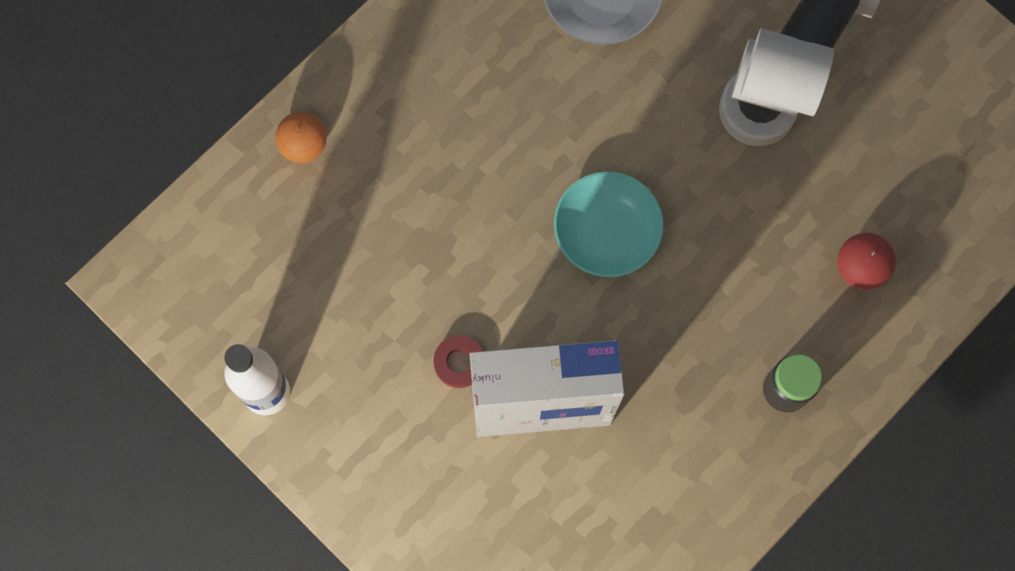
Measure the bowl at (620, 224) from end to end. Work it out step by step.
Physical span ≈ 13.8 cm
Edges: (554, 224), (662, 224)
Apparent span = 662 - 554 = 108 px
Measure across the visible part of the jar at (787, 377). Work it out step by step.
Physical span ≈ 5.9 cm
Edges: (775, 365), (810, 400)
Apparent span = √((810 - 775)² + (400 - 365)²) = 49 px
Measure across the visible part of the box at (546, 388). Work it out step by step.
Physical span ≈ 16.6 cm
Edges: (473, 394), (622, 382)
Apparent span = √((622 - 473)² + (394 - 382)²) = 149 px
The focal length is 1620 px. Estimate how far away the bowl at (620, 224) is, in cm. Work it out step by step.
Distance from the camera = focal length × physical span / apparent span = 1620 × 13.8 / 108 = 207.0 cm
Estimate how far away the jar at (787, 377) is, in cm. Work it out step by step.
Distance from the camera = focal length × physical span / apparent span = 1620 × 5.9 / 49 = 195.1 cm
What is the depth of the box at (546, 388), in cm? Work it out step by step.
Distance from the camera = focal length × physical span / apparent span = 1620 × 16.6 / 149 = 180.5 cm
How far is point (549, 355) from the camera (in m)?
1.816
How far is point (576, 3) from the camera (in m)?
2.169
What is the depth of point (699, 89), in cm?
214.6
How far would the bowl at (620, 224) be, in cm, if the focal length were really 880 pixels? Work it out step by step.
Distance from the camera = focal length × physical span / apparent span = 880 × 13.8 / 108 = 112.4 cm
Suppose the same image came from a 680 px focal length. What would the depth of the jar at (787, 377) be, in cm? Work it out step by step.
Distance from the camera = focal length × physical span / apparent span = 680 × 5.9 / 49 = 81.9 cm
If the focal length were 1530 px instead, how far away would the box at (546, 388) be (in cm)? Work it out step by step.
Distance from the camera = focal length × physical span / apparent span = 1530 × 16.6 / 149 = 170.5 cm
